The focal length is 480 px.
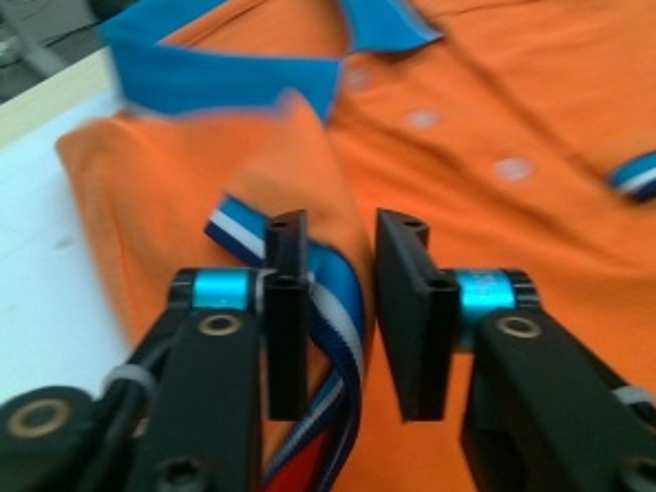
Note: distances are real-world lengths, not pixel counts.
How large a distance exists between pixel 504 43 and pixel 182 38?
18.0 centimetres

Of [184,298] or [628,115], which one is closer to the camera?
[184,298]

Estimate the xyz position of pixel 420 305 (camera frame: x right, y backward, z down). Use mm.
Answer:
(16, -82, 10)

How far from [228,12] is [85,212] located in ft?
0.499

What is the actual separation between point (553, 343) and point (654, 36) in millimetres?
264

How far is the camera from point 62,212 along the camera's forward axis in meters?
0.230

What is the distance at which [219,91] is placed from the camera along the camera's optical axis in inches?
9.64

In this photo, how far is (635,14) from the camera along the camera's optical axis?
270mm

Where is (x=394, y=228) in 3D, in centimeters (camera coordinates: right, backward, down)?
(1.4, -10.4, -0.4)

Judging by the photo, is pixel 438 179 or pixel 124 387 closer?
pixel 124 387

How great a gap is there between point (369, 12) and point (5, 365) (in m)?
0.252

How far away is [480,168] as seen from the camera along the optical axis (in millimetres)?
215

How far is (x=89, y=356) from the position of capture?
0.607 feet

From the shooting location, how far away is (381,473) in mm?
153

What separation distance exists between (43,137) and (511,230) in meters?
0.252

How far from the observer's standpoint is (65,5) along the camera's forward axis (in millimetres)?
1711

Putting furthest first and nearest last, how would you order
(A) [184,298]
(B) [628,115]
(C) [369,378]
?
(B) [628,115], (C) [369,378], (A) [184,298]

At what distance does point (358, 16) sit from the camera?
10.44 inches

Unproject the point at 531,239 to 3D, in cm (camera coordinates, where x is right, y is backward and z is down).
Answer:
(8.1, -19.5, -0.3)

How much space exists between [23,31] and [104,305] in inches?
64.16

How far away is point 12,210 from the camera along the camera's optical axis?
0.233m

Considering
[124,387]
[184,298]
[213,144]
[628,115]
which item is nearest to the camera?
[124,387]

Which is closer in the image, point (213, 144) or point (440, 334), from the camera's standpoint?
point (440, 334)
